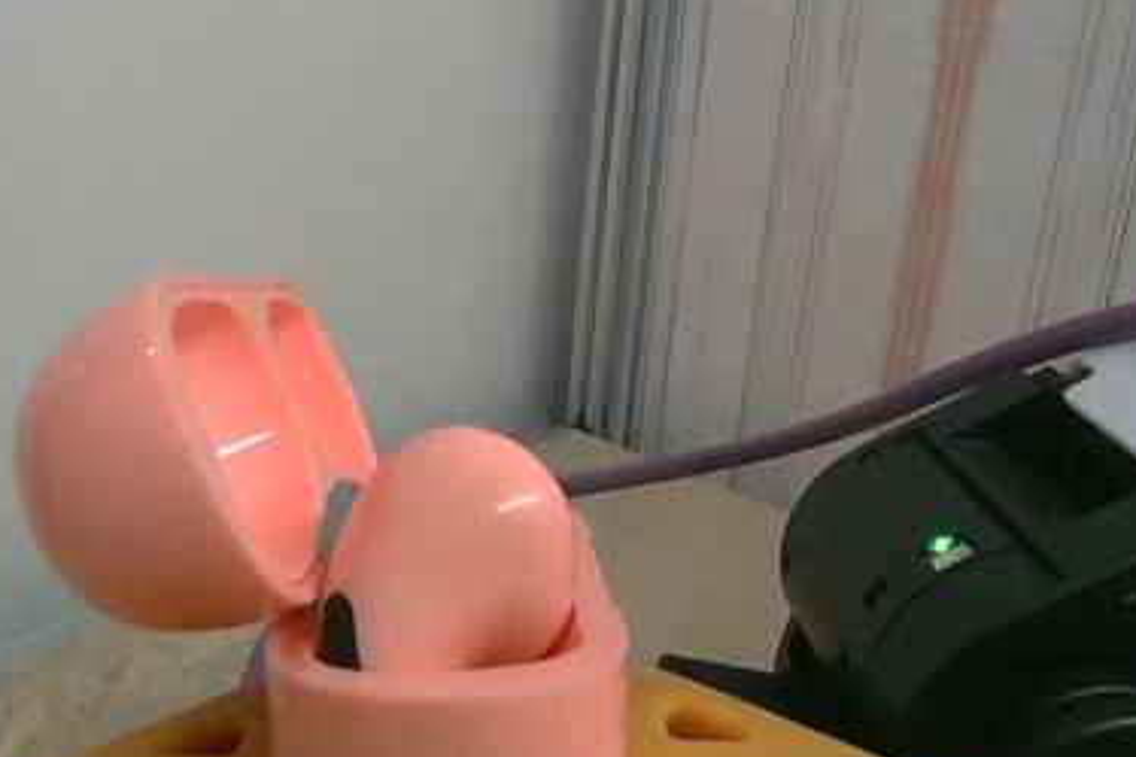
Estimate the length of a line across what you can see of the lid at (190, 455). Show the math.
Physical size ~ 2.0 cm
Endpoints: (127, 297), (256, 619)
Size in the image = sqrt((256 - 127)**2 + (619 - 297)**2) = 347 px
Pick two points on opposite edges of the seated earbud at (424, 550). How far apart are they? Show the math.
Physical size ~ 1.4 cm
Endpoints: (335, 550), (575, 550)
Size in the image = 575 - 335 = 240 px
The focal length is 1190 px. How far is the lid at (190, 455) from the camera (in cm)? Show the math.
Depth = focal length * physical size / size in the image = 1190 * 2.0 / 347 = 6.9 cm
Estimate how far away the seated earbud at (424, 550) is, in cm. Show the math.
Depth = focal length * physical size / size in the image = 1190 * 1.4 / 240 = 6.9 cm
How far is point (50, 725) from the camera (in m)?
0.59
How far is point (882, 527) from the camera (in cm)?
22.8
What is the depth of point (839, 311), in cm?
86.8
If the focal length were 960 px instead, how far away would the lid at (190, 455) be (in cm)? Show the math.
Depth = focal length * physical size / size in the image = 960 * 2.0 / 347 = 5.5 cm
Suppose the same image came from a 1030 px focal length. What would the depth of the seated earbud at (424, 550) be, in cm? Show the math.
Depth = focal length * physical size / size in the image = 1030 * 1.4 / 240 = 6.0 cm
